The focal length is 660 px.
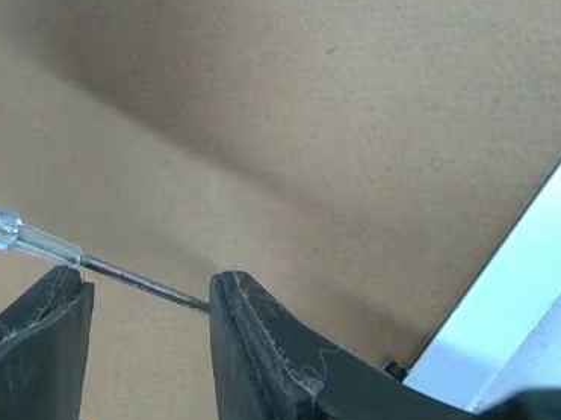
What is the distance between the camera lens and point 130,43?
0.219 m

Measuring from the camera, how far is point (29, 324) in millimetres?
97

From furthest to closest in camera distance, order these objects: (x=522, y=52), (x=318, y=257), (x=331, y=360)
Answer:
(x=318, y=257) > (x=522, y=52) > (x=331, y=360)

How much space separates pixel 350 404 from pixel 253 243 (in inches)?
5.51

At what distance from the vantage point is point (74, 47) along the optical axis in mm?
226

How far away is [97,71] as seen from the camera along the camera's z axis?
0.733 ft

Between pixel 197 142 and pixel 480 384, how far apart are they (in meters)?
0.109

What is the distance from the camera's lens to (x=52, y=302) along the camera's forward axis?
0.362 ft

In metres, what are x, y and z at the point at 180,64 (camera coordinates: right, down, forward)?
(-0.033, -0.048, 0.215)

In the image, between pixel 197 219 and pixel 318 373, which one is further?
pixel 197 219

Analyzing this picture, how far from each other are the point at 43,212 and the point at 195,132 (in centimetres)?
6.9

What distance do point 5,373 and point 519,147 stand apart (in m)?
0.151

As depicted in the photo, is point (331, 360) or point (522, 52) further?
point (522, 52)

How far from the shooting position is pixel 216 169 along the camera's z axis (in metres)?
0.214

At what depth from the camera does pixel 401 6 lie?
19.4cm

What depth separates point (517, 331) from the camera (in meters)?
0.189

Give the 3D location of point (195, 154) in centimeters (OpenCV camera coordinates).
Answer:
(-2.8, -1.8, 21.5)

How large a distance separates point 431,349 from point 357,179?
5.3cm

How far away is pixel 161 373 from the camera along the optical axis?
0.226 m

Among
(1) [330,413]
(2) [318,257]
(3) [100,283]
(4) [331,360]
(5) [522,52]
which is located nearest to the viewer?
(1) [330,413]

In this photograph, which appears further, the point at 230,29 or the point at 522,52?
the point at 230,29

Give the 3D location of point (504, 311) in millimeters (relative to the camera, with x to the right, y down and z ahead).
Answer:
(58, 27, 190)
